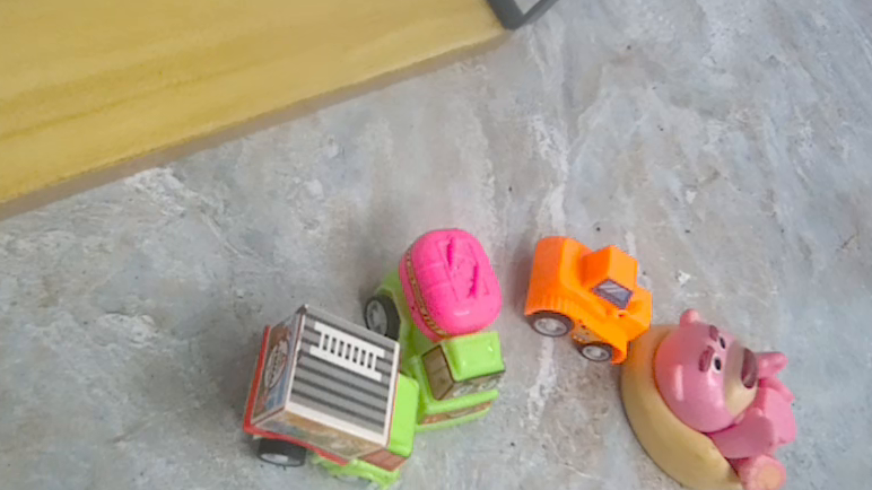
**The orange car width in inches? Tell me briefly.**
It's about 1.8 in across.

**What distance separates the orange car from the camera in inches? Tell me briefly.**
Looks like 10.1 in.

